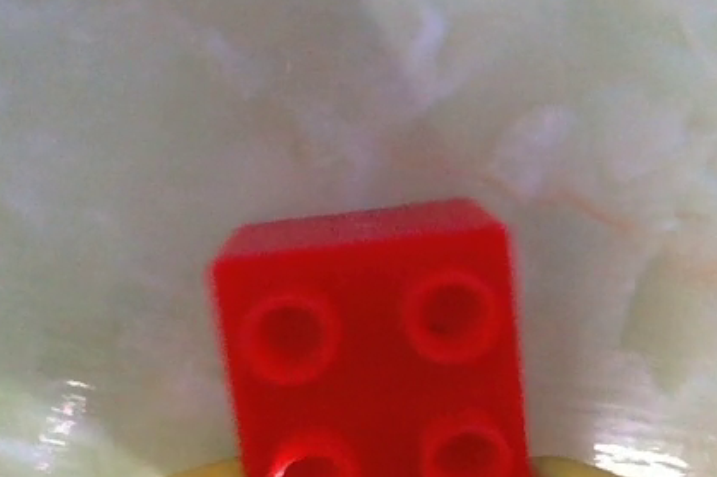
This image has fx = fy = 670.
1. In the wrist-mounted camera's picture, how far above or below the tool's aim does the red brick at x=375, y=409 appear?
Should be 2.1cm up.
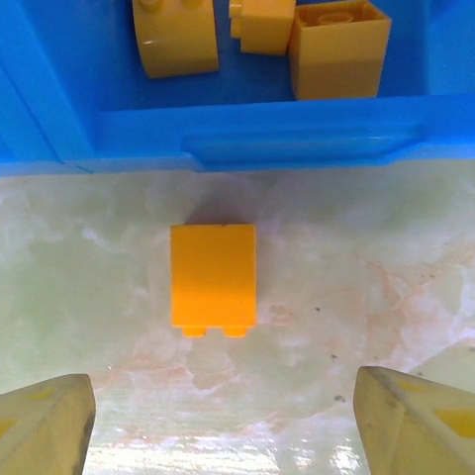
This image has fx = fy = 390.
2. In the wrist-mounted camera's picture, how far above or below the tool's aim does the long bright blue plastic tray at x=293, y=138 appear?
Should be 5.0cm up.
